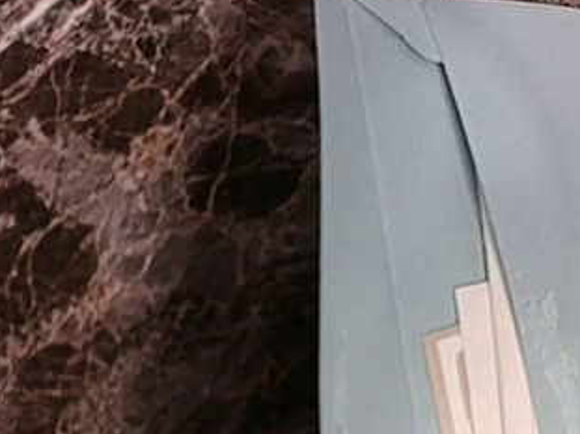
Q: depth check: the spot at (179,375) vs the spot at (448,19), which is farther
A: spot at (448,19)
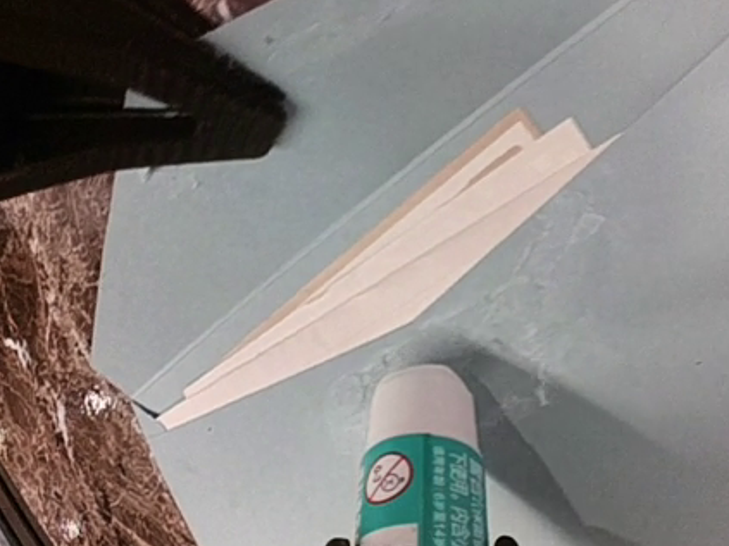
Q: depth check: the spot at (71,312) vs the spot at (705,221), which is farther
A: spot at (71,312)
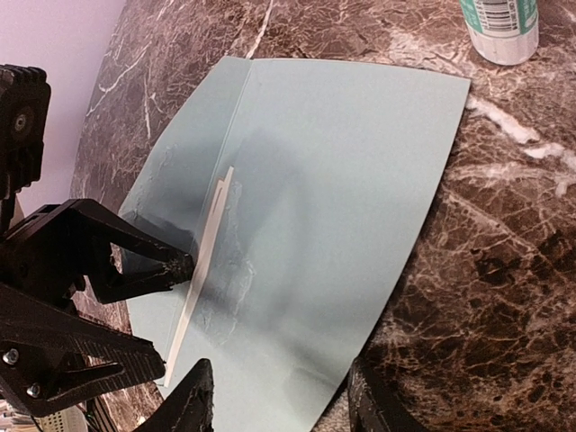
Q: depth check: the spot at (328,166) vs the spot at (82,144), which is farther
A: spot at (82,144)
